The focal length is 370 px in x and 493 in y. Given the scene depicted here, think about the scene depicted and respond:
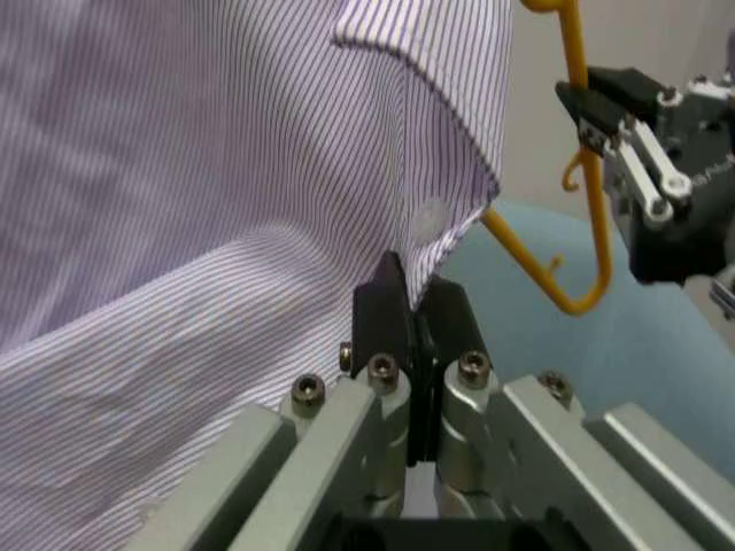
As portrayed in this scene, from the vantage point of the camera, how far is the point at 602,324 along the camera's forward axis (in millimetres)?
669

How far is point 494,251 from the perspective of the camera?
63.7 cm

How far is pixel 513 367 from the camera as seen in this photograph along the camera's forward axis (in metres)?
0.675

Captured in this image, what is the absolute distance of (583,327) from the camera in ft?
2.196

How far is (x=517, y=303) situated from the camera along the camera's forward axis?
66.0 centimetres

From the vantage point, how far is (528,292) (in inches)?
25.67
